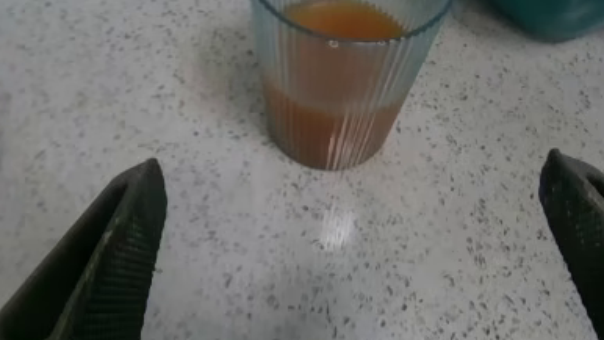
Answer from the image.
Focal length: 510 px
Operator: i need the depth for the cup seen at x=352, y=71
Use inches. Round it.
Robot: The z-distance from the camera to the cup seen at x=352, y=71 is 8in.
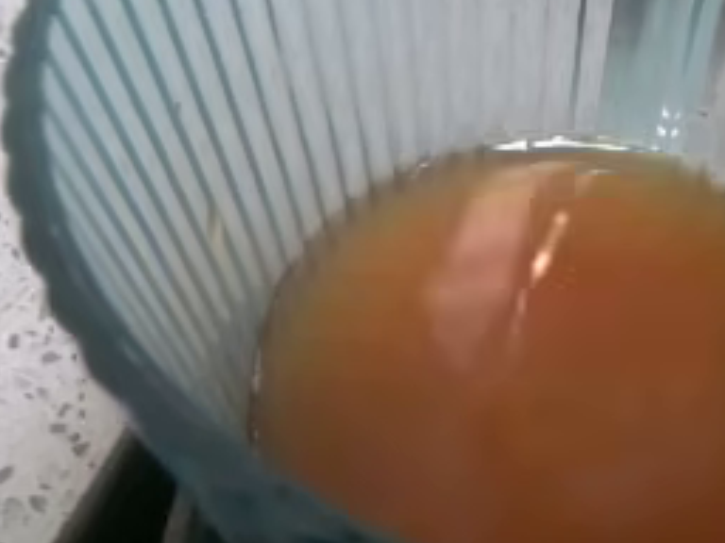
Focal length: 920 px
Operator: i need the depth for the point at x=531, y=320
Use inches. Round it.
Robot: The z-distance from the camera to the point at x=531, y=320 is 5in.
